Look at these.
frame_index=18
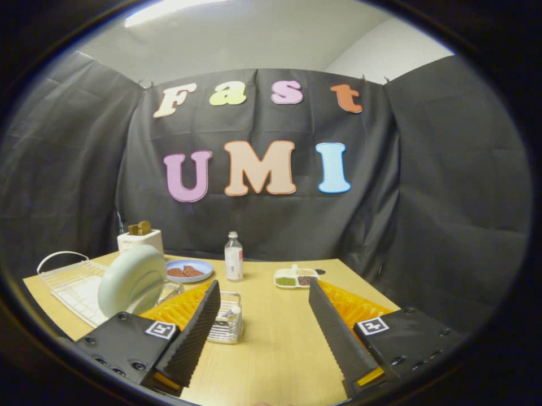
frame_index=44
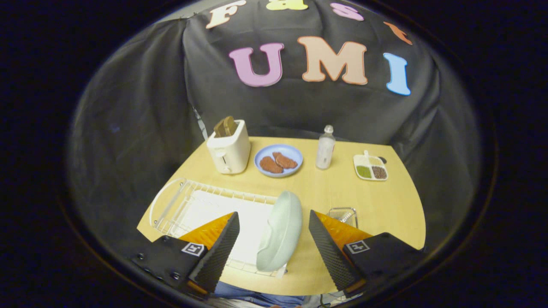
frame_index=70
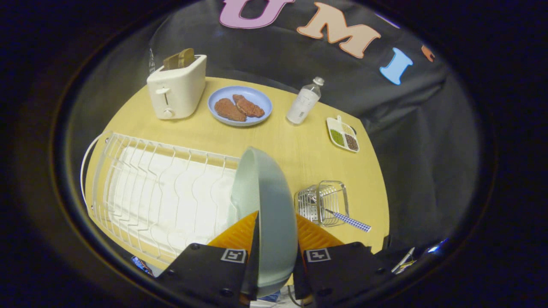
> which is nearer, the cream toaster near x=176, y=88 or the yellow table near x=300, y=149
the cream toaster
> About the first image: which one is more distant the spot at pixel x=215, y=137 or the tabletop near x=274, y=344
the spot at pixel x=215, y=137
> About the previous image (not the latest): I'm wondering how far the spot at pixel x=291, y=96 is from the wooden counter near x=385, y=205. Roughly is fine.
747 mm
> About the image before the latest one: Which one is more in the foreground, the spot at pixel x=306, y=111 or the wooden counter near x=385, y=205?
the wooden counter near x=385, y=205
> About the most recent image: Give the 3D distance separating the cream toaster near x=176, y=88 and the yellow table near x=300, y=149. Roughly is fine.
376 mm
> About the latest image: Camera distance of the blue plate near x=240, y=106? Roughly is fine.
388 mm
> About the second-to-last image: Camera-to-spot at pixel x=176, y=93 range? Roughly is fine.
632 mm
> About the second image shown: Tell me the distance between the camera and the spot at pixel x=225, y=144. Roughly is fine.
443 mm
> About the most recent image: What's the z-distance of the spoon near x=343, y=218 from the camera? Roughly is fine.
214 mm
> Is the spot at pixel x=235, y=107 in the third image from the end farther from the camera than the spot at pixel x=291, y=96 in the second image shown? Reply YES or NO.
YES
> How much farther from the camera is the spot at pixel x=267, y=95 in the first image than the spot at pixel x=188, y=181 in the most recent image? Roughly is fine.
694 mm
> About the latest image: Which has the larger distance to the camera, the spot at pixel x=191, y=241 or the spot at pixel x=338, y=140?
the spot at pixel x=338, y=140
